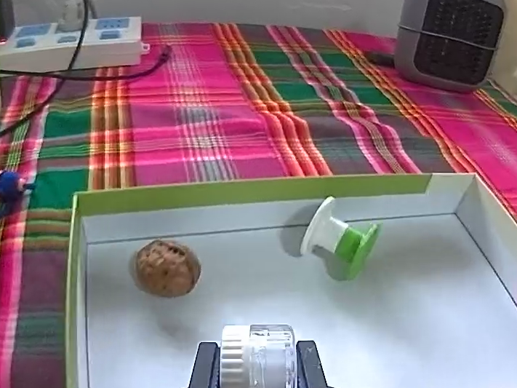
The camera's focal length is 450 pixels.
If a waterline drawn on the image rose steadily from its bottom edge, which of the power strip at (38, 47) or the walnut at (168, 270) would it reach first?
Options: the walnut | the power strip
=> the walnut
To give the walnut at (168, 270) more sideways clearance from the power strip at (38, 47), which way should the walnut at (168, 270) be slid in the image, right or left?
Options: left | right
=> right
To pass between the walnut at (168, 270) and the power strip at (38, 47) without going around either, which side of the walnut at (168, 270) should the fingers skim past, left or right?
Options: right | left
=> left
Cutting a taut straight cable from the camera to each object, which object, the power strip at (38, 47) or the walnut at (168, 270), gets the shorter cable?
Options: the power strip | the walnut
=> the walnut
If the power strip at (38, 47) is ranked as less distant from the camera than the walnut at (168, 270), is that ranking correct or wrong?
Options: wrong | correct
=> wrong
